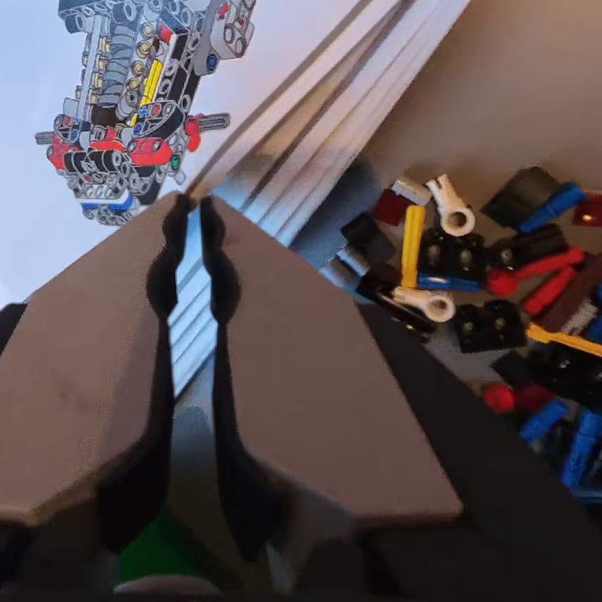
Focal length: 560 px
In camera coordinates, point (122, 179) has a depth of 16.0 cm.
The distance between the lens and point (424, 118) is 15.2 cm.
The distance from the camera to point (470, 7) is 14.1 cm.
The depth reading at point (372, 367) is 8.8 cm.
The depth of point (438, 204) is 15.5 cm.
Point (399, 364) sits 8.9 cm from the camera.
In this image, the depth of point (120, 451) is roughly 6.9 cm.
